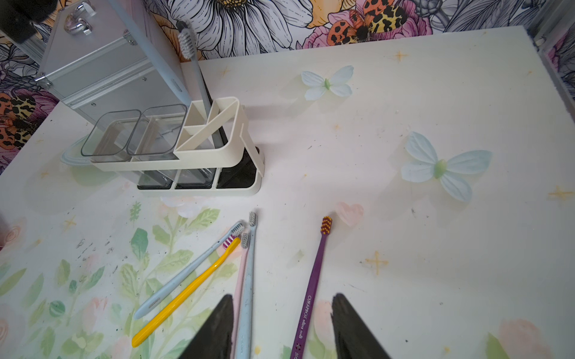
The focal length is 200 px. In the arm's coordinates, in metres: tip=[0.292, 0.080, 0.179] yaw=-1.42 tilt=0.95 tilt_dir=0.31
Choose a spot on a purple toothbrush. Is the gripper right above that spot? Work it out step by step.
Purple toothbrush: pixel (310, 288)
Where the gripper would land: (312, 299)
Offset right in the picture ≈ -0.002 m
Offset up in the picture ≈ 0.011 m
Picture right, in the arm's axes = (cos(yaw), sin(yaw)) = (cos(-1.42), sin(-1.42)) = (0.150, -0.989)
Picture up, in the arm's axes = (-sin(yaw), cos(yaw)) = (0.989, 0.150)
Move = offset right × picture right + offset up × picture up = -0.002 × (0.150, -0.989) + 0.011 × (0.989, 0.150) = (0.011, 0.004) m
New position = tip + move = (0.292, 0.080) + (0.011, 0.004) = (0.303, 0.084) m
Distance to move = √(0.011² + 0.004²) = 0.012 m
Lined up (within 0.02 m)? 0.012 < 0.02, so yes
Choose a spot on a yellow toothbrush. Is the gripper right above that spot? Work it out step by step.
Yellow toothbrush: pixel (193, 288)
Where the gripper would land: (312, 299)
Offset right in the picture ≈ -0.163 m
Offset up in the picture ≈ 0.011 m
Picture right, in the arm's axes = (cos(yaw), sin(yaw)) = (cos(-1.42), sin(-1.42)) = (0.150, -0.989)
Picture up, in the arm's axes = (-sin(yaw), cos(yaw)) = (0.989, 0.150)
Move = offset right × picture right + offset up × picture up = -0.163 × (0.150, -0.989) + 0.011 × (0.989, 0.150) = (-0.014, 0.163) m
New position = tip + move = (0.292, 0.080) + (-0.014, 0.163) = (0.278, 0.243) m
Distance to move = √((-0.014)² + 0.163²) = 0.164 m
Lined up (within 0.02 m)? 0.164 ≥ 0.02, so no
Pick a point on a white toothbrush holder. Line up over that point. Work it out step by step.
White toothbrush holder: pixel (248, 140)
Where the gripper would land: (312, 299)
Offset right in the picture ≈ -0.070 m
Offset up in the picture ≈ 0.178 m
Picture right, in the arm's axes = (cos(yaw), sin(yaw)) = (cos(-1.42), sin(-1.42)) = (0.150, -0.989)
Picture up, in the arm's axes = (-sin(yaw), cos(yaw)) = (0.989, 0.150)
Move = offset right × picture right + offset up × picture up = -0.070 × (0.150, -0.989) + 0.178 × (0.989, 0.150) = (0.166, 0.096) m
New position = tip + move = (0.292, 0.080) + (0.166, 0.096) = (0.458, 0.176) m
Distance to move = √(0.166² + 0.096²) = 0.192 m
Already lined up (within 0.02 m)? 0.192 ≥ 0.02, so no
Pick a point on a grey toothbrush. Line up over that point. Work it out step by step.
Grey toothbrush: pixel (187, 41)
Where the gripper would land: (312, 299)
Offset right in the picture ≈ -0.096 m
Offset up in the picture ≈ 0.211 m
Picture right, in the arm's axes = (cos(yaw), sin(yaw)) = (cos(-1.42), sin(-1.42)) = (0.150, -0.989)
Picture up, in the arm's axes = (-sin(yaw), cos(yaw)) = (0.989, 0.150)
Move = offset right × picture right + offset up × picture up = -0.096 × (0.150, -0.989) + 0.211 × (0.989, 0.150) = (0.194, 0.127) m
New position = tip + move = (0.292, 0.080) + (0.194, 0.127) = (0.486, 0.207) m
Distance to move = √(0.194² + 0.127²) = 0.232 m
Already lined up (within 0.02 m)? 0.232 ≥ 0.02, so no
